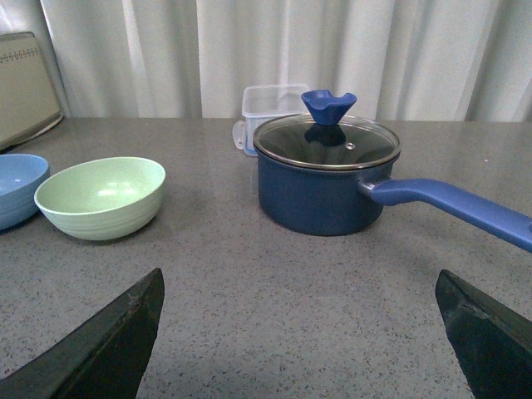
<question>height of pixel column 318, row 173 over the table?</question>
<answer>Its height is 3.2 inches.</answer>
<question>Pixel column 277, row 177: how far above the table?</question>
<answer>It's 2.5 inches up.</answer>
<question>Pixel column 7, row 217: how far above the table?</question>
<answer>Its height is 1.0 inches.</answer>
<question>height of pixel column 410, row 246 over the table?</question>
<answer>It's 0.0 inches up.</answer>
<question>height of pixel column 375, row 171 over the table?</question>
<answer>It's 3.2 inches up.</answer>
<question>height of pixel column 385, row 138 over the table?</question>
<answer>It's 3.6 inches up.</answer>
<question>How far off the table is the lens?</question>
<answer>The camera is at 8.7 inches.</answer>
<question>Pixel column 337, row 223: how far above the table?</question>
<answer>It's 0.8 inches up.</answer>
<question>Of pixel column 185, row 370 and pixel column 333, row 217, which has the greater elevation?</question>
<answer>It's pixel column 333, row 217.</answer>
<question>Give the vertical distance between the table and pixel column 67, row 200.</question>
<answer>It's 1.2 inches up.</answer>
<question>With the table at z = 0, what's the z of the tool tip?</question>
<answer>The drop is 5.9 inches.</answer>
